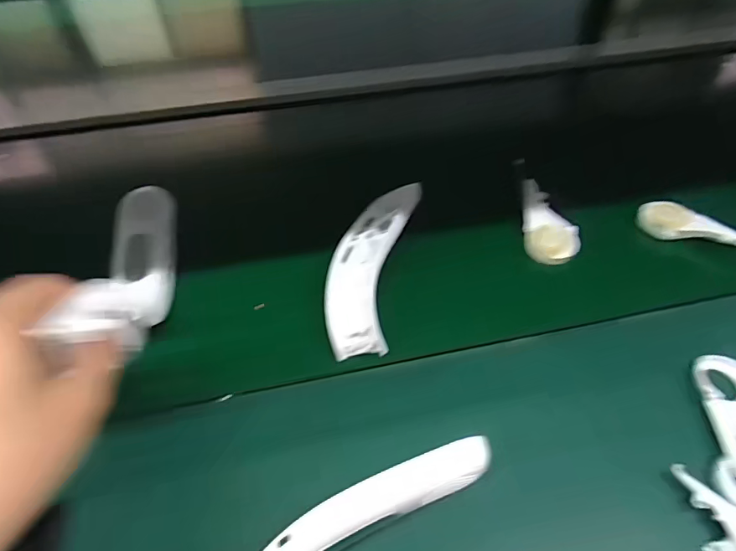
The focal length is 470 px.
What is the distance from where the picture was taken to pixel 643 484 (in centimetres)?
32.7

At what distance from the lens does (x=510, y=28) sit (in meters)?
1.373

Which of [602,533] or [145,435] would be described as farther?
[145,435]

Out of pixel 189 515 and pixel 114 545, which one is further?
pixel 189 515

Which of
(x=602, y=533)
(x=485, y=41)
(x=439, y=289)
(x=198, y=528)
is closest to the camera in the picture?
(x=602, y=533)

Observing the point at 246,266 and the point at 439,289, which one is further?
the point at 439,289

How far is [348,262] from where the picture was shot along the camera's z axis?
41.5 cm

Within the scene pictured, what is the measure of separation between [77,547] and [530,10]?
149.1cm

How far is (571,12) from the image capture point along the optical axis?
1218 millimetres

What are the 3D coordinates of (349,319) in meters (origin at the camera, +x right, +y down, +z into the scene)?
(-0.015, 0.036, 0.379)

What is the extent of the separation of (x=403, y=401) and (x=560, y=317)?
0.280 metres

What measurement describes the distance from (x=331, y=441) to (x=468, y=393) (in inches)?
5.42

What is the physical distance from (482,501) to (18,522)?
1.102 ft

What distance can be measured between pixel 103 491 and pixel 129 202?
10.34 inches

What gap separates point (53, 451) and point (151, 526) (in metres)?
0.208

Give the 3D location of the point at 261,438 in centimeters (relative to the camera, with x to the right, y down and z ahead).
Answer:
(-9.9, 15.2, 43.6)

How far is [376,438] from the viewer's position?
44.9cm

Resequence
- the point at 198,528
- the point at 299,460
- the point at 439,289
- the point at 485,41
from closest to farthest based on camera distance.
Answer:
the point at 198,528
the point at 299,460
the point at 439,289
the point at 485,41

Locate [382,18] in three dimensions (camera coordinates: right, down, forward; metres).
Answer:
(0.052, -0.909, 1.653)

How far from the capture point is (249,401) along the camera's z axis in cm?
44.2

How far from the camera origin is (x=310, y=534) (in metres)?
0.259

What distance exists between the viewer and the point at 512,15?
134.4cm

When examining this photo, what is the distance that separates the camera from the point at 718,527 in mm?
292
